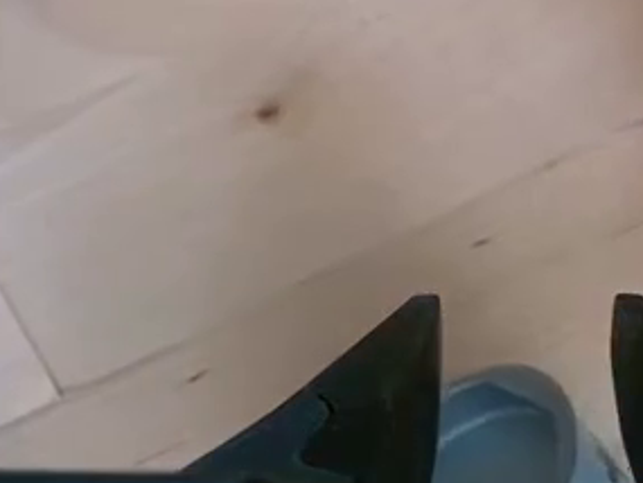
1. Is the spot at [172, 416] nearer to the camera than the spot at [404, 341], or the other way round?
the spot at [404, 341]
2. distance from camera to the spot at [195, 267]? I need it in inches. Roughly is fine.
6 inches
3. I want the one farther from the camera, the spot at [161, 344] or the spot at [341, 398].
the spot at [161, 344]
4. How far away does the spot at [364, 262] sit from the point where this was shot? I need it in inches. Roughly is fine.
6 inches
